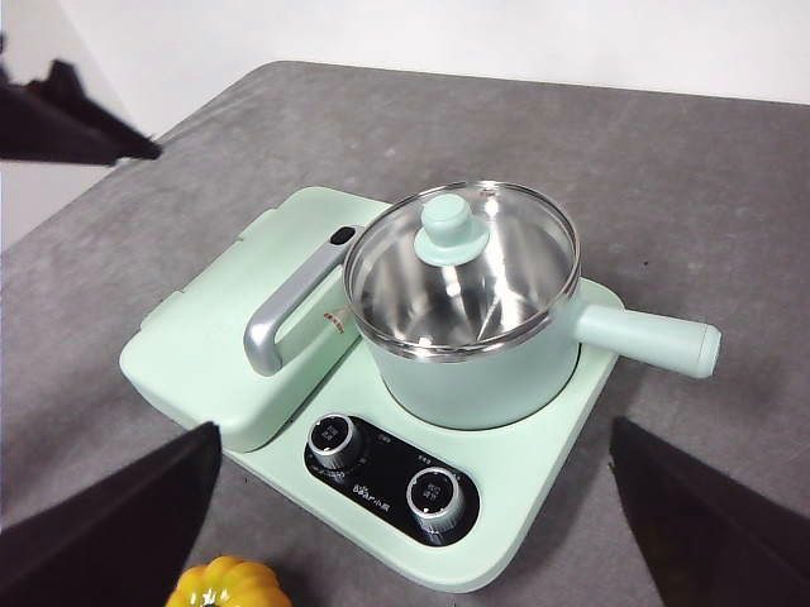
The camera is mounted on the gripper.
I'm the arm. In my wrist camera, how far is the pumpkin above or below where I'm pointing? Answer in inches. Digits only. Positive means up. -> -8.8
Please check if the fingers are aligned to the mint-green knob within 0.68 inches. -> no
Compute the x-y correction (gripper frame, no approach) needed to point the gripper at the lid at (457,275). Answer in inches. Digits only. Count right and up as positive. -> [1.0, -1.6]
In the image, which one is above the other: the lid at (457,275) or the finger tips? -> the lid at (457,275)
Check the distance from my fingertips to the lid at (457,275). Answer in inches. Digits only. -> 9.4
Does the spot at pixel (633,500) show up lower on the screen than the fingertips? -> yes
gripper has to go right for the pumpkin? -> no
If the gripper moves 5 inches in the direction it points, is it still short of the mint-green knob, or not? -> yes
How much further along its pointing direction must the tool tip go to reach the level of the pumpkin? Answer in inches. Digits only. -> 6.7
